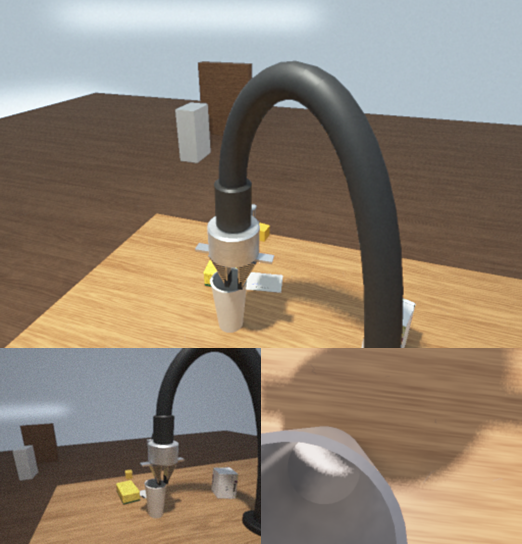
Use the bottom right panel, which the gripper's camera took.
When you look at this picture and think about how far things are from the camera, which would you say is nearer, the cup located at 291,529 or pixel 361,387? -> In the depth comparison of the cup located at 291,529 and pixel 361,387, the closer one is the cup located at 291,529.
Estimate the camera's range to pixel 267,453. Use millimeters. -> The camera sees pixel 267,453 at a depth of 146 millimeters.
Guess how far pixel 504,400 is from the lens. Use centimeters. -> Pixel 504,400 has a depth from the camera of 21.1 centimeters.
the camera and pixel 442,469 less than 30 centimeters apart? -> Yes
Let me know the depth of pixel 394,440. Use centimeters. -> In this image, the depth of pixel 394,440 is roughly 20.9 centimeters.
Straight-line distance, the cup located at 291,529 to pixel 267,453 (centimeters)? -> A straight line from the cup located at 291,529 to pixel 267,453 would be 4.3 centimeters long.
